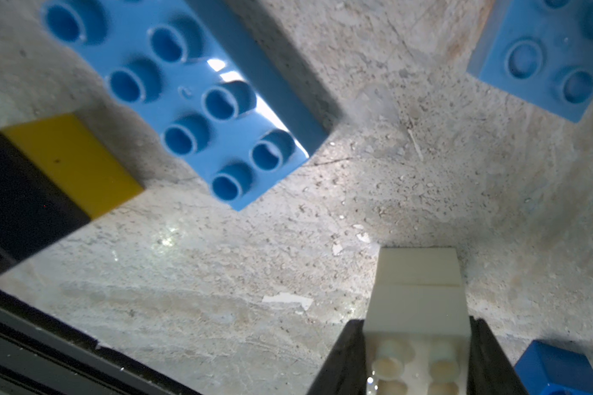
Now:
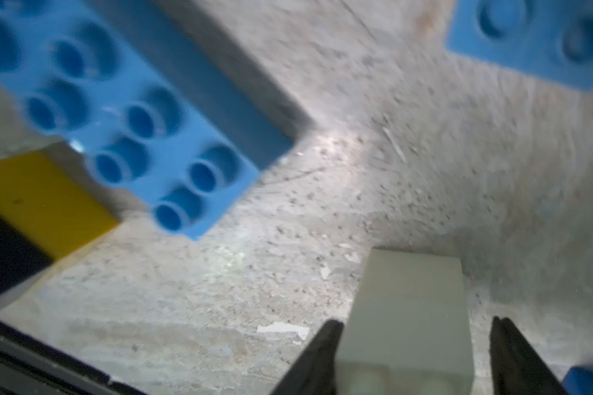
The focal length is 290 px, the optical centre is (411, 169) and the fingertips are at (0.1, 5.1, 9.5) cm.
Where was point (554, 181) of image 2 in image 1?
[538, 186]
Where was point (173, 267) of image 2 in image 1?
[189, 236]
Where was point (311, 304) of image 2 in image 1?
[318, 277]
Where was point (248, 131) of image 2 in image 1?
[298, 121]
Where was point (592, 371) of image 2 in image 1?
[549, 344]
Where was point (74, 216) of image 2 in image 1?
[104, 180]
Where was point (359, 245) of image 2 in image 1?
[371, 227]
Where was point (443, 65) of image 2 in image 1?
[464, 85]
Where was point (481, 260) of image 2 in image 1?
[472, 246]
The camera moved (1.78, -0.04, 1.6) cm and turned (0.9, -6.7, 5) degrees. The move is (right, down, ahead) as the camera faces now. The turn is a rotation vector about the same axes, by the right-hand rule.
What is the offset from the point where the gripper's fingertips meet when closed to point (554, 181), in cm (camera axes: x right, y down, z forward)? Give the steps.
Same point in image 1: (538, 186)
Lens distortion: small
Without the rotation = (538, 186) rotated by (-0.9, 6.7, -5) degrees = (582, 178)
Disparity in x = 582 − 554 = 28 px
Pixels from centre = 582 − 411 = 171 px
Depth = (focal length × move right − pixels from centre × move ahead) / disparity = (290 × 1.78 − 171 × 1.6) / 28 = (516.2 − 273.6) / 28 = 242.6 / 28 = 8.7 cm
Right of the camera = (x − centre x) × depth / focal length = (554 − 411) × 8.7 / 290 = 4.3 cm
Down from the camera = (y − centre y) × depth / focal length = (181 − 169) × 8.7 / 290 = 0.4 cm
From the fingertips = (right, down, depth) − fingertips = (4.3, 0.4, 8.7) − (0.1, 5.1, 9.5) = (4.2, -4.7, -0.8) cm
Between the fingers? no
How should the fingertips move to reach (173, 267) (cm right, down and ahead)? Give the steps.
Same point in image 1: (189, 236)
Lens distortion: small
Without the rotation = (189, 236) rotated by (-0.9, 6.7, -5) degrees = (244, 252)
Disparity in x = 244 − 173 = 71 px
Pixels from centre = 244 − 411 = -167 px
Depth = (focal length × move right − pixels from centre × move ahead) / disparity = (290 × 1.78 − (-167) × 1.6) / 71 = (516.2 − (-267.2)) / 71 = 783.4 / 71 = 11.0 cm
Right of the camera ≈ -9.1 cm
Down from the camera ≈ 3.5 cm
From the fingertips = (right, down, depth) − fingertips = (-9.1, 3.5, 11.0) − (0.1, 5.1, 9.5) = (-9.2, -1.6, 1.5) cm
Between the fingers? no
